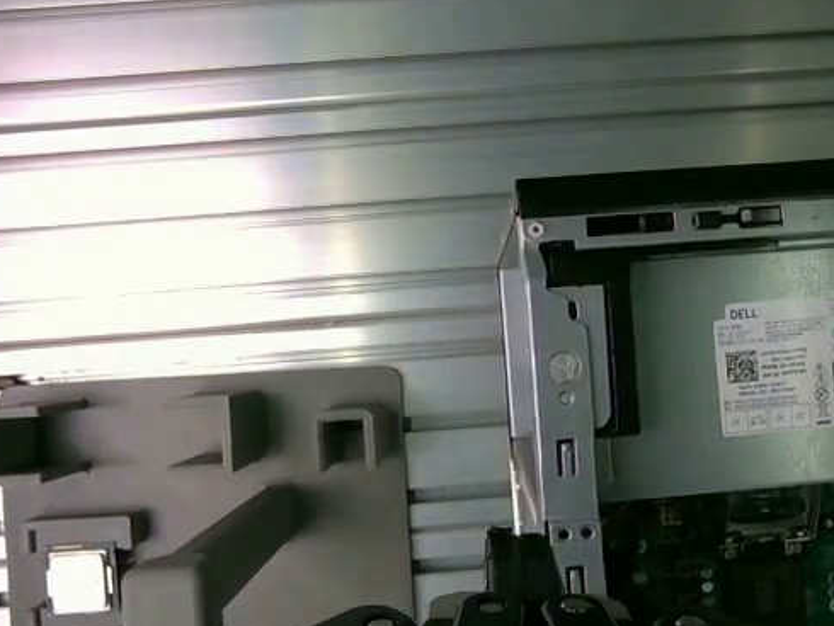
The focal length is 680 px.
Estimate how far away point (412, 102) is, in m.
0.368
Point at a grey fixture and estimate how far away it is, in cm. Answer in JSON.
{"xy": [273, 436], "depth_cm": 36.7}
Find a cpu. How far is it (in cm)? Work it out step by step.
Pixel: (84, 580)
Endpoints: (79, 548), (79, 614)
Span in pixels = 614 - 548 = 66 px
Real span ≈ 3.5 cm
Depth = focal length * real span / span in pixels = 680 * 3.5 / 66 = 36.1 cm
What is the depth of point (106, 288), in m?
0.369
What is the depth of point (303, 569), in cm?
36.6
